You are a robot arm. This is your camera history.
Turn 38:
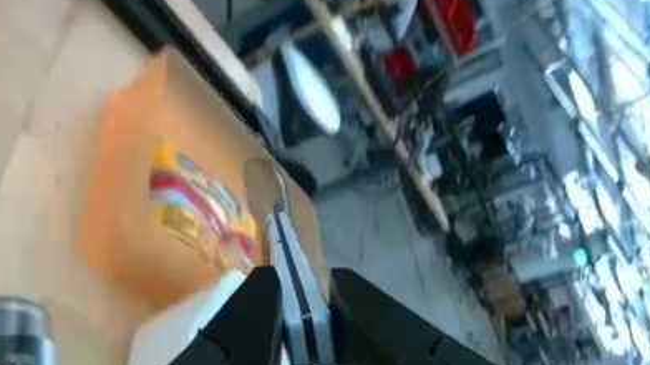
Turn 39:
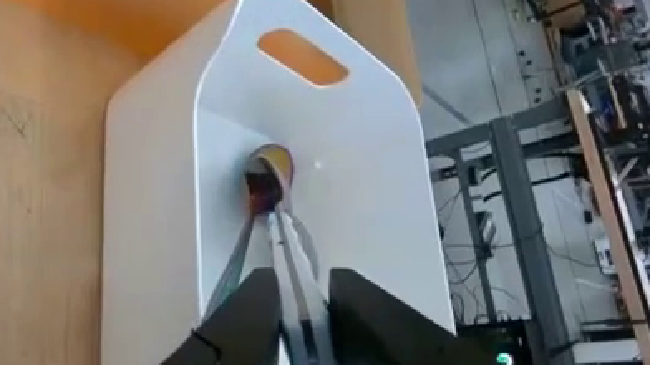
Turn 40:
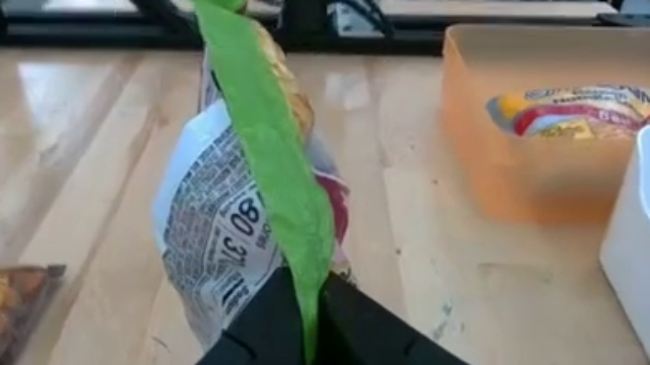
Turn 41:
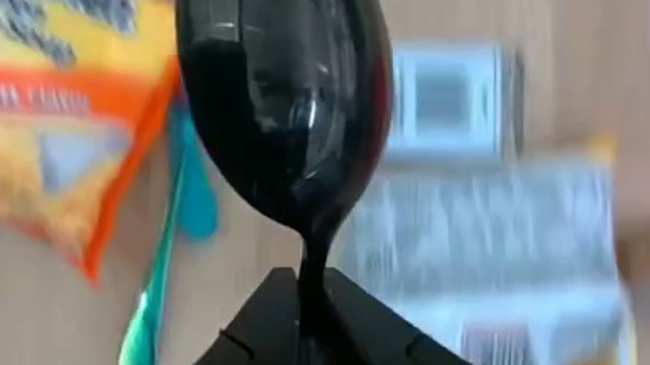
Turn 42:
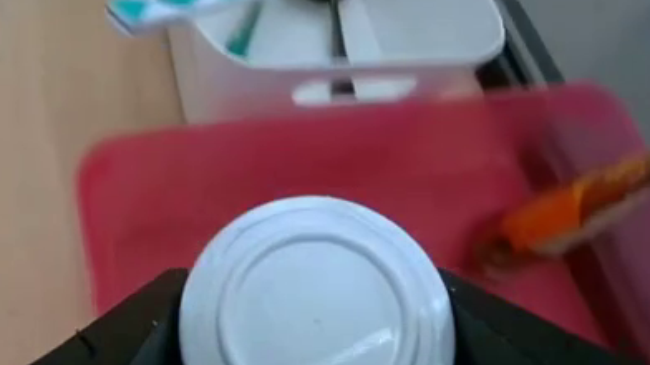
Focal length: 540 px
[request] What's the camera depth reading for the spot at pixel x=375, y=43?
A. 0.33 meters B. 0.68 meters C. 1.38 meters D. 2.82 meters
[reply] A
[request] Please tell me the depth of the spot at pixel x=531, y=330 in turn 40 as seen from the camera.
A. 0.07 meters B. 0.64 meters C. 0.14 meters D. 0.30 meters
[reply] D
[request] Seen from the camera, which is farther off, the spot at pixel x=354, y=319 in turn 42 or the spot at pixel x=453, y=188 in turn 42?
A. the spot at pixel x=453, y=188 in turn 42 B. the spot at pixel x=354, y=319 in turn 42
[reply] A
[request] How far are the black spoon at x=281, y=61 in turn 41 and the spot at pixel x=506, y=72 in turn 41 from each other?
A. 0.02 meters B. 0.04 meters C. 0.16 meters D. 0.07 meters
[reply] C
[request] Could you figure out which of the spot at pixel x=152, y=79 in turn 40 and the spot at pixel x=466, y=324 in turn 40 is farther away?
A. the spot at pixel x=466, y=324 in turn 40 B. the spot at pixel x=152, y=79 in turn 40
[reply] B
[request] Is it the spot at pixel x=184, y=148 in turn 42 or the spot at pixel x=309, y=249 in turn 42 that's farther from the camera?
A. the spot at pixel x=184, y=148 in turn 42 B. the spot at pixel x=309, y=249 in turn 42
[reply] A
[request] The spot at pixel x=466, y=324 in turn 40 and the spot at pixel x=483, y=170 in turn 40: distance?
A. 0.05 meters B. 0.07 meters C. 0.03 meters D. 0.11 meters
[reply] D
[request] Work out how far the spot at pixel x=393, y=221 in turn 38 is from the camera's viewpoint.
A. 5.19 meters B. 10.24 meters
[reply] A
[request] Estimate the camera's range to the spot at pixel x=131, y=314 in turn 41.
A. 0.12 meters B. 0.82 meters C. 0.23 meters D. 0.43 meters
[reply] C
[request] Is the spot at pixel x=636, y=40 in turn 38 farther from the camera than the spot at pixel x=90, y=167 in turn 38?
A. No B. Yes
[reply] B
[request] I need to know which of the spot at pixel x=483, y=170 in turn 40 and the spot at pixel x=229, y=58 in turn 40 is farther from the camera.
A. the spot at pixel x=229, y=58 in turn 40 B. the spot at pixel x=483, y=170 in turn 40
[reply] B
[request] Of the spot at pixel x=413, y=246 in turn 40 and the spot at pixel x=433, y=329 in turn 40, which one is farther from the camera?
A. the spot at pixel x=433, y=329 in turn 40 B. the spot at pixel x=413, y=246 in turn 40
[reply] B
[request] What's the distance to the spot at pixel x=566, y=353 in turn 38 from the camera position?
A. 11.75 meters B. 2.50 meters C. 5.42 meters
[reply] C
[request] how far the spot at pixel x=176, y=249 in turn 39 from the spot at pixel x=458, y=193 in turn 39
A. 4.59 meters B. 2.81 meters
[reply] B
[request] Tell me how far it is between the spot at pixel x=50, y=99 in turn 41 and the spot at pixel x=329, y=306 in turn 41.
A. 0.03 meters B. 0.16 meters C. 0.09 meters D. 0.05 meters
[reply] B
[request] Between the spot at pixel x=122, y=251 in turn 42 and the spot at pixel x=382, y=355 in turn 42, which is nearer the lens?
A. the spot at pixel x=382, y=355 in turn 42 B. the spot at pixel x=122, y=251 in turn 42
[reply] A
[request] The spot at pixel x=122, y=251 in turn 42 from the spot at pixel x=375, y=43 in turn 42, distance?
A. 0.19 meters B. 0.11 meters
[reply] A
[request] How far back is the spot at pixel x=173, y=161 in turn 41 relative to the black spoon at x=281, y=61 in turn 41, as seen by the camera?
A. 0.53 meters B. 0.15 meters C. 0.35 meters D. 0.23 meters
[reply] B
